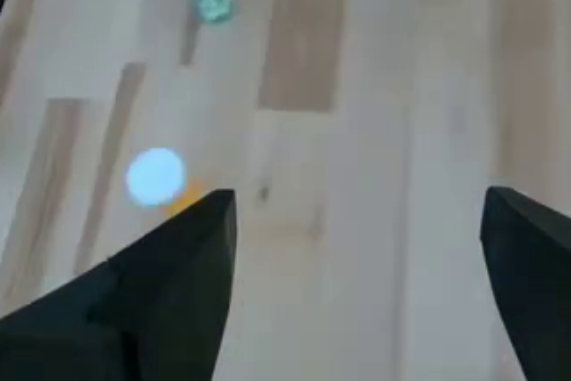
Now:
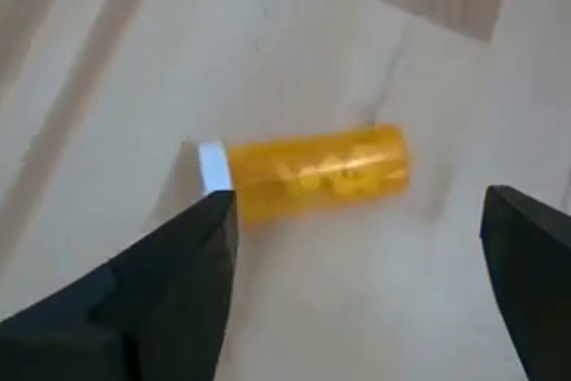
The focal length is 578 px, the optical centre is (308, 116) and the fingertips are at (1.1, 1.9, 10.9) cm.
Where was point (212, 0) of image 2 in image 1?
[158, 142]
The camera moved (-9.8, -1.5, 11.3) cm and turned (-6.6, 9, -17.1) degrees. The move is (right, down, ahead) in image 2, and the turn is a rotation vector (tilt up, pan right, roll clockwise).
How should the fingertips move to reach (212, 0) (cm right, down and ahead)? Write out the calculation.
In image 1: (158, 142)
Lens distortion: small
Corrected for the turn = (158, 142) rotated by (6.6, -9, 17.1) degrees = (65, 14)
Shift in x = 65 - 212 = -147 px
Pixels from centre = 65 - 308 = -243 px
Depth = (focal length * move right - pixels from centre * move ahead) / shift = (578 * (-9.8) - (-243) * 11.3) / (-147) = (-5664.4 - (-2745.9)) / (-147) = -2918.5 / (-147) = 19.9 cm
Right of the camera = (x - centre x) * depth / focal length = (212 - 308) * 19.9 / 578 = -3.3 cm
Down from the camera = (y - centre y) * depth / focal length = (0 - 116) * 19.9 / 578 = -4.0 cm
Offset = (right, down, depth) - fingertips = (-3.3, -4.0, 19.9) - (1.1, 1.9, 10.9) = (-4.4, -5.9, 9.0) cm
Between the fingers? no
